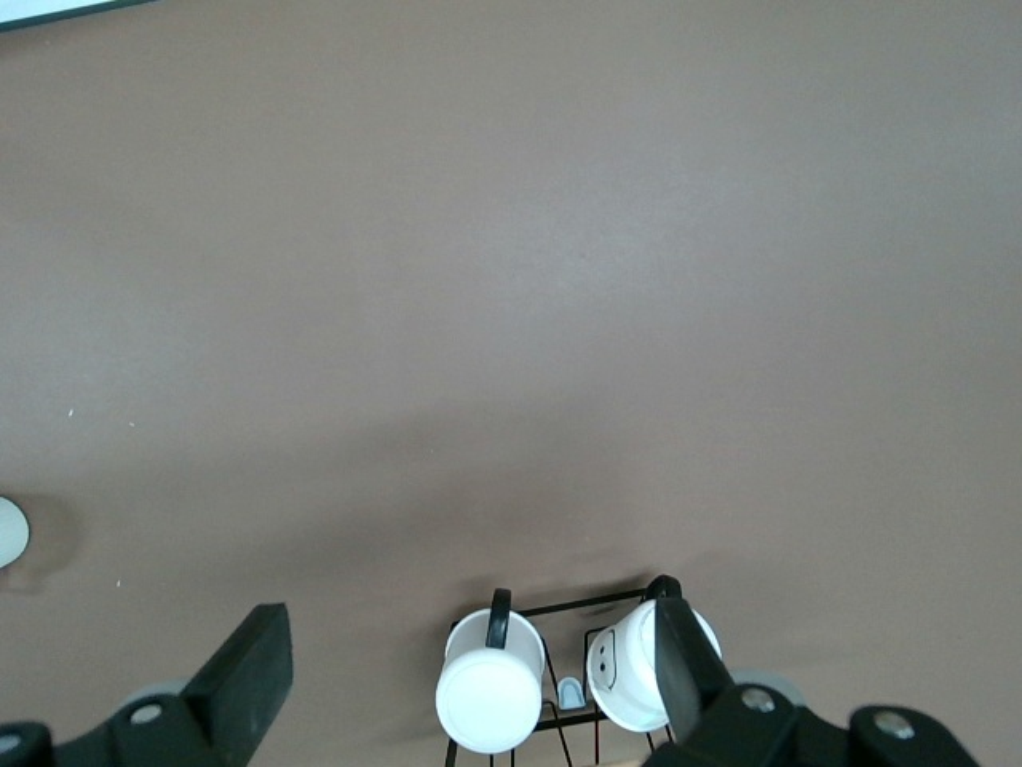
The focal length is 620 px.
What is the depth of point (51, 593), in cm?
65.0
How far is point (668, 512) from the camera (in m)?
0.63
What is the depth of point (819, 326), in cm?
60.9
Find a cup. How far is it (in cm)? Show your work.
Position in the image: (495, 655)
Opposite edges: (443, 667), (540, 676)
Size in pixels = √((540 − 443)² + (676 − 667)²) = 97 px
True size ≈ 8.2 cm
Distance from the camera = focal length × true size ÷ size in pixels = 620 × 8.2 ÷ 97 = 52.4 cm
